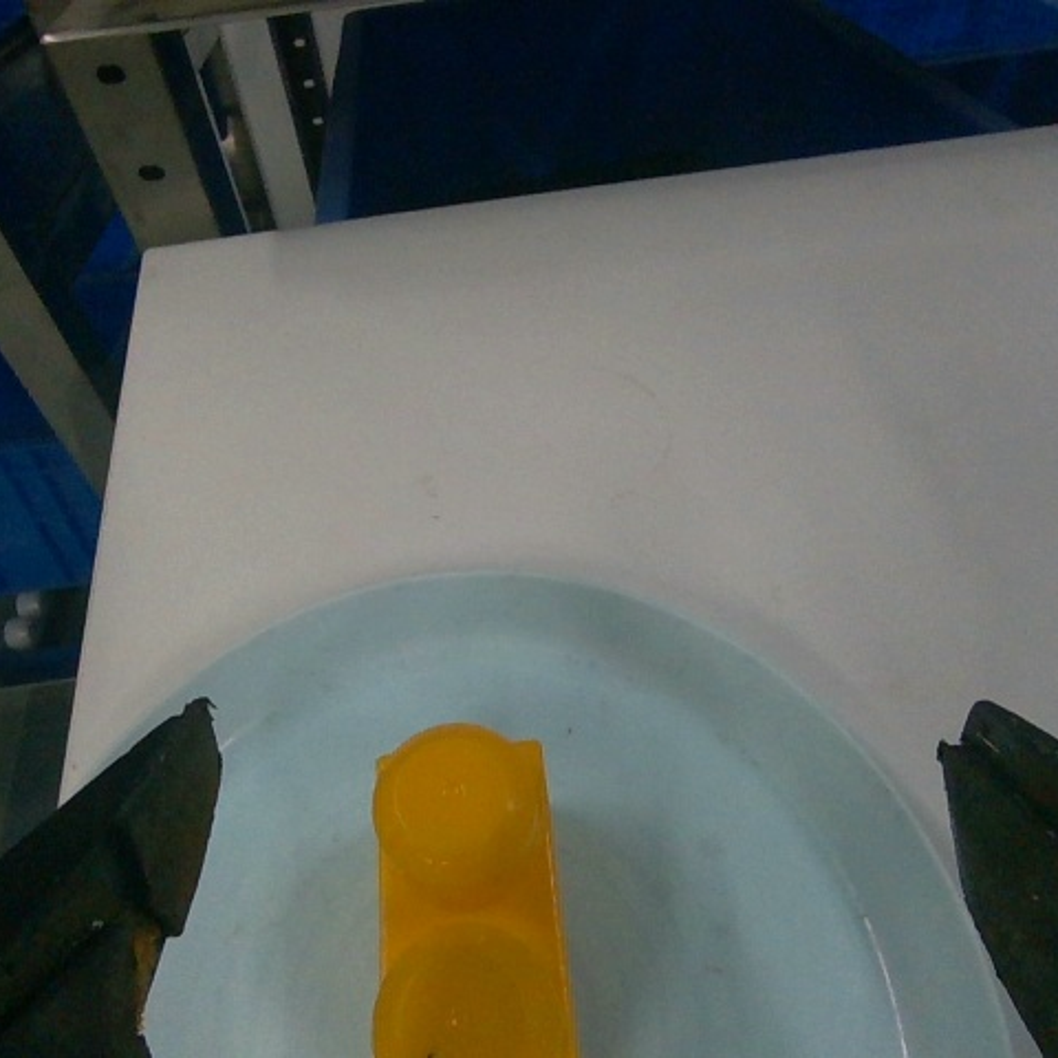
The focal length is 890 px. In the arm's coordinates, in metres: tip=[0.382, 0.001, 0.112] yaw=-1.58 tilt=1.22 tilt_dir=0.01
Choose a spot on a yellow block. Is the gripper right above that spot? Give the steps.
Yellow block: at (463, 895)
Where the gripper would land: (588, 971)
Error right in the picture ≈ -0.018 m
Error up in the picture ≈ -0.001 m
Picture right, in the arm's axes = (cos(yaw), sin(yaw)) = (cos(-1.58), sin(-1.58)) = (-0.009, -1.000)
Picture up, in the arm's axes = (-sin(yaw), cos(yaw)) = (1.000, -0.009)
Move = error right * picture right + error up * picture up = -0.018 * (-0.009, -1.000) + (-0.001) * (1.000, -0.009) = (-0.001, 0.018) m
Goal = tip + move = (0.382, 0.001) + (-0.001, 0.018) = (0.381, 0.019) m
Distance to move = sqrt((-0.001)^2 + 0.018^2) = 0.018 m
Lined up (within 0.02 m)? 0.018 < 0.02, so yes
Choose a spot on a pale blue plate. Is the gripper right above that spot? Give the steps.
Pale blue plate: at (704, 750)
Where the gripper would land: (588, 971)
Error right in the picture ≈ 0.030 m
Error up in the picture ≈ 0.044 m
Picture right, in the arm's axes = (cos(yaw), sin(yaw)) = (cos(-1.58), sin(-1.58)) = (-0.009, -1.000)
Picture up, in the arm's axes = (-sin(yaw), cos(yaw)) = (1.000, -0.009)
Move = error right * picture right + error up * picture up = 0.030 * (-0.009, -1.000) + 0.044 * (1.000, -0.009) = (0.044, -0.030) m
Goal = tip + move = (0.382, 0.001) + (0.044, -0.030) = (0.426, -0.029) m
Distance to move = sqrt(0.044^2 + (-0.030)^2) = 0.053 m
Lined up (within 0.02 m)? 0.053 >= 0.02, so no
